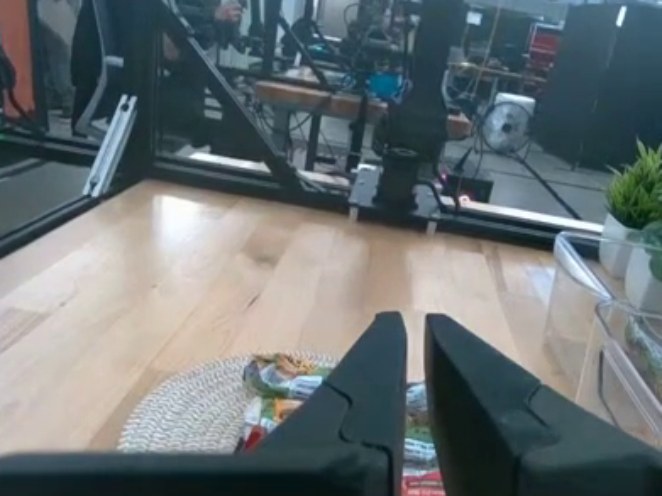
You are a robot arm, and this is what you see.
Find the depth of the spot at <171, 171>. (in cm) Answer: approx. 78 centimetres
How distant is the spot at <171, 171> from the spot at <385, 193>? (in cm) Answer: approx. 30 centimetres
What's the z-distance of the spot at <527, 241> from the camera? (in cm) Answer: approx. 76 centimetres
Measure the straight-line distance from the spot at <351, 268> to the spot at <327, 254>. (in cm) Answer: approx. 4 centimetres
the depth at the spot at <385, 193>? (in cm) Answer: approx. 74 centimetres
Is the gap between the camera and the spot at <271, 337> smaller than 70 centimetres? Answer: yes
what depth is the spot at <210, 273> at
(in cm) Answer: approx. 54 centimetres
